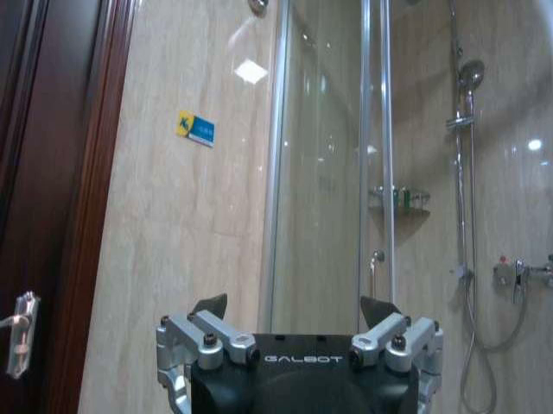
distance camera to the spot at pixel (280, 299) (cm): 93
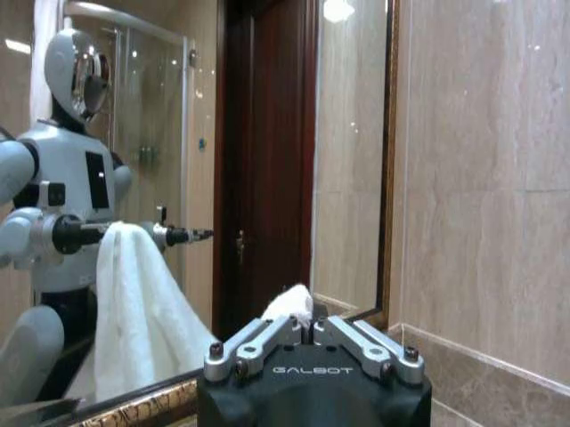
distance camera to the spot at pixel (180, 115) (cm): 182
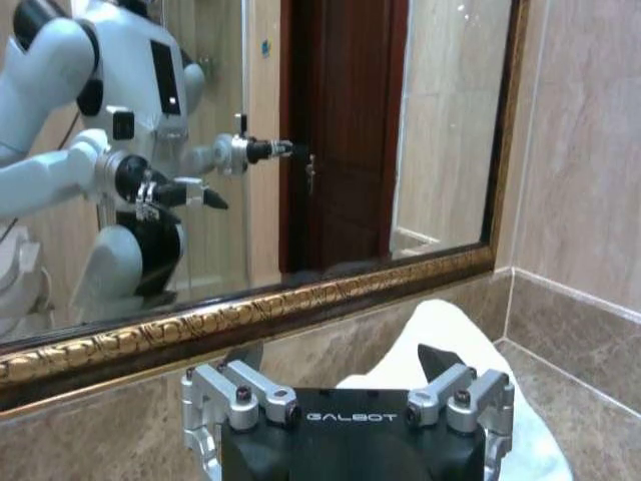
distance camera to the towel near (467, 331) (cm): 46
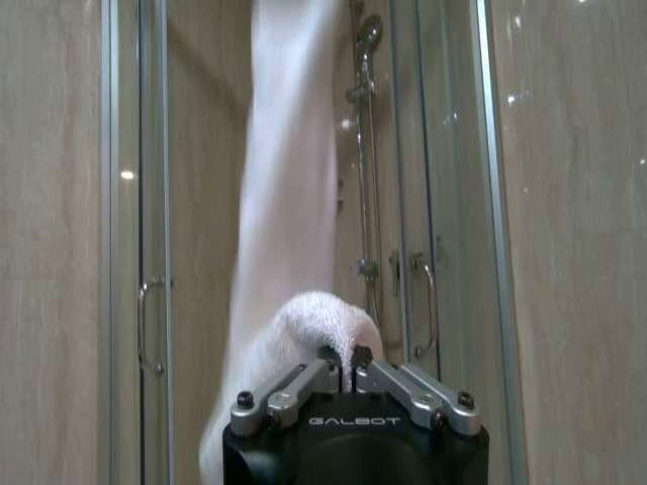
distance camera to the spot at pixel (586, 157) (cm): 78
